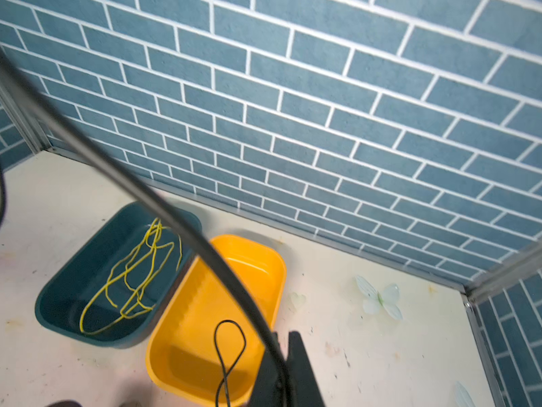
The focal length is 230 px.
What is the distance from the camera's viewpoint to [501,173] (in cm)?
37.6

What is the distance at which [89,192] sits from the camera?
559mm

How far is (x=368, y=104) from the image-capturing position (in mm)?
373

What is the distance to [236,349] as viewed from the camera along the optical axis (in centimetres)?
38.3

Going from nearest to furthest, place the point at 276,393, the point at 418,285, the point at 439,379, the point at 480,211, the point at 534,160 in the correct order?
the point at 276,393 < the point at 534,160 < the point at 439,379 < the point at 480,211 < the point at 418,285

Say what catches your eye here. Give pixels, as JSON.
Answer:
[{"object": "black cable", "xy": [142, 187]}]

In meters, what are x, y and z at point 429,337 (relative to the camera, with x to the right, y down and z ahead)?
(0.329, 0.259, 0.448)

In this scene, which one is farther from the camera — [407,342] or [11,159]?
[11,159]

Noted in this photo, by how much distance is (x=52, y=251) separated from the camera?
454mm

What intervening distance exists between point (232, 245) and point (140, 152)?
34.5 centimetres

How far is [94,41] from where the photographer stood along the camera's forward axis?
1.461 feet

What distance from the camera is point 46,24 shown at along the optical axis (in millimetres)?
454

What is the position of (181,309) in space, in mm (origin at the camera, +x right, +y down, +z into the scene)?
(-150, 168, 387)

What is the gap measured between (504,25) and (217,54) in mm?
392

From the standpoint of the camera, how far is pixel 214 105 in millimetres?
456

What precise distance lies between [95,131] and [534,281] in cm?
104.4

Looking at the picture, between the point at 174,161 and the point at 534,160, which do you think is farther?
the point at 174,161

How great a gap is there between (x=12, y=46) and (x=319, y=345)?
82.4 centimetres
